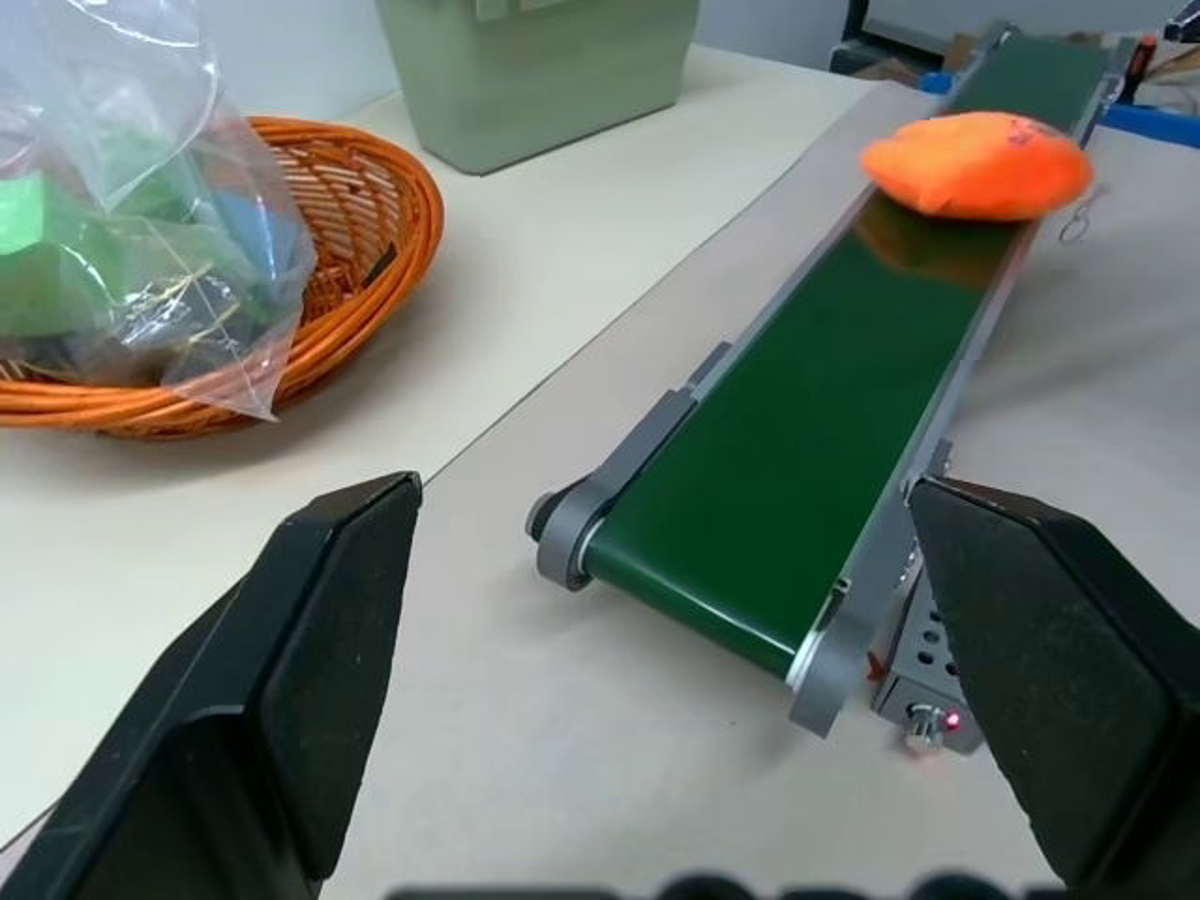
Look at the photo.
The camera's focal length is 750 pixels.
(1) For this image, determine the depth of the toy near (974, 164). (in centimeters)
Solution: 37.3
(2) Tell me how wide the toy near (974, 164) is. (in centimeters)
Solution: 5.9
